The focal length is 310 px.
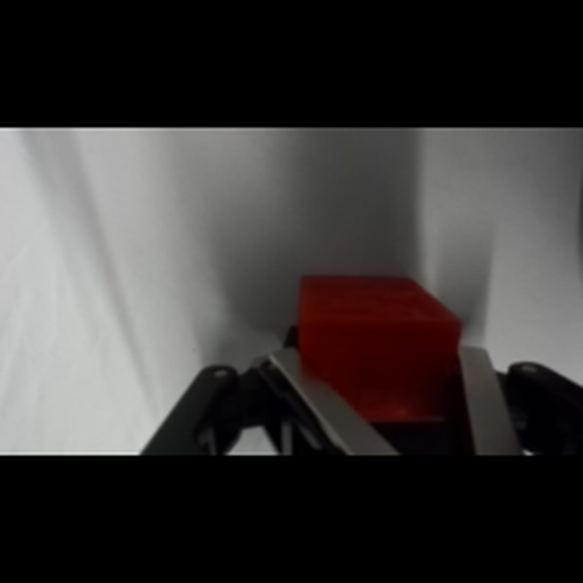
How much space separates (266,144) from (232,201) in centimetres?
2.8

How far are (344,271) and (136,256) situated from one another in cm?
9.8

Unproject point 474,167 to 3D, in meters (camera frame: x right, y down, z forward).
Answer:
(0.077, -0.054, 0.133)

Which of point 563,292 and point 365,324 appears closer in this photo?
point 365,324

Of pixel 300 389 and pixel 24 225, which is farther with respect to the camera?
pixel 24 225

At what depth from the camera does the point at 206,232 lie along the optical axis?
0.144 m

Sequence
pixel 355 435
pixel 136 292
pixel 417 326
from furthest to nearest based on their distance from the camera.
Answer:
pixel 136 292, pixel 417 326, pixel 355 435

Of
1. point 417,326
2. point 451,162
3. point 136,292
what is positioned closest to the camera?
point 417,326

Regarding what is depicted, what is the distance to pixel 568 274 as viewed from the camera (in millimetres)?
146

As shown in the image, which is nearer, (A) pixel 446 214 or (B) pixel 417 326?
(B) pixel 417 326

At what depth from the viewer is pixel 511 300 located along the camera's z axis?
0.492ft

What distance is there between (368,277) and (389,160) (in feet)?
0.167

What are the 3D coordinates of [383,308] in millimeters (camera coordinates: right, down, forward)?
(32, 5, 109)

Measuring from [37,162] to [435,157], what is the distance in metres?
0.171

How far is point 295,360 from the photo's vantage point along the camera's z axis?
0.345 feet

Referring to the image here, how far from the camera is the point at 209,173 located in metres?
0.136

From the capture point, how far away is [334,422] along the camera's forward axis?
0.256ft

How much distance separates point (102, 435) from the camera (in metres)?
0.181

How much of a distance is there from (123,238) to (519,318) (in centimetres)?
19.2

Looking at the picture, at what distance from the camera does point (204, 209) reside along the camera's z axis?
141mm

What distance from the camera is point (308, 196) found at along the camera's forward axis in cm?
13.8

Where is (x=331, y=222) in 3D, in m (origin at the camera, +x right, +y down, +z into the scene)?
(0.018, -0.033, 0.141)

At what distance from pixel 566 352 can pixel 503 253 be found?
6.4 centimetres
